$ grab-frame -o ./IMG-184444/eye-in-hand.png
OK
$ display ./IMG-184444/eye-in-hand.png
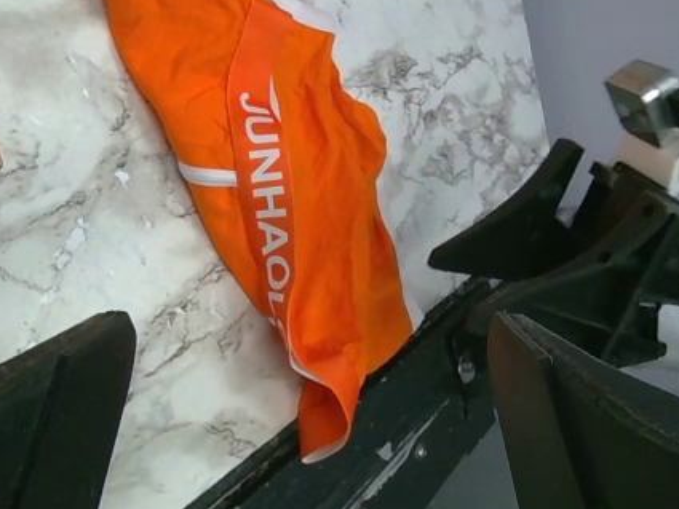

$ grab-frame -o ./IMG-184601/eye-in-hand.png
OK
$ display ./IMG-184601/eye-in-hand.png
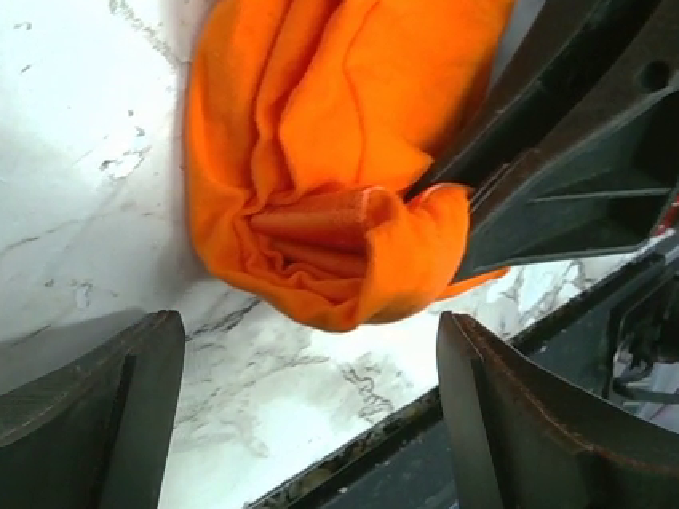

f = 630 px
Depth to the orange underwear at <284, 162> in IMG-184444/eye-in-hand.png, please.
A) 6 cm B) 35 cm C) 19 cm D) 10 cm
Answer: B)
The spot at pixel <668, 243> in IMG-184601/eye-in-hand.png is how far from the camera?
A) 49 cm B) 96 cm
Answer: A)
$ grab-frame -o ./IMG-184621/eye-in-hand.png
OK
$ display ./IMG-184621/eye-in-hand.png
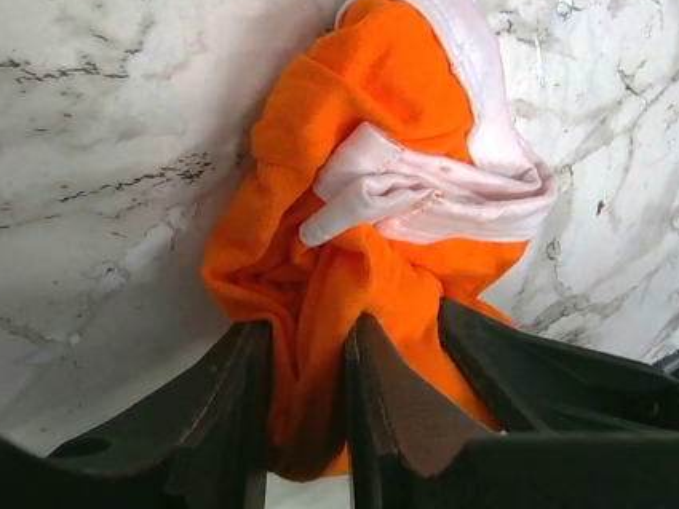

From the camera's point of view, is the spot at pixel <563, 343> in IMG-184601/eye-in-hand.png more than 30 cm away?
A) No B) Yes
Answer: B)
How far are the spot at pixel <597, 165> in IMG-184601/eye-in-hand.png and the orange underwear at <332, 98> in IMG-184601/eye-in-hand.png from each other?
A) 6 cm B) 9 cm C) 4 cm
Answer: B)
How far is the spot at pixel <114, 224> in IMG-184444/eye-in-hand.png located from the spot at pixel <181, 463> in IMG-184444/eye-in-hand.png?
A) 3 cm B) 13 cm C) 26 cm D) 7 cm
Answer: B)
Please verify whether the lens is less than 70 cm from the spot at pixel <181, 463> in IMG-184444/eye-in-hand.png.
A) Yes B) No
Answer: A)
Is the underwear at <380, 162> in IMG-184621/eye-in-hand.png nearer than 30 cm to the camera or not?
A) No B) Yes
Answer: B)
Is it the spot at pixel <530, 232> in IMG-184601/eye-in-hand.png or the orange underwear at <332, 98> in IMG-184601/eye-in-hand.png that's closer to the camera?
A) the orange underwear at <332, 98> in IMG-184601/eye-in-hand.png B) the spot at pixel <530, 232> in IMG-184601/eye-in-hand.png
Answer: A)
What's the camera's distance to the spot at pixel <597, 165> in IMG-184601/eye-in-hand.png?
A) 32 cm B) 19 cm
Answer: B)
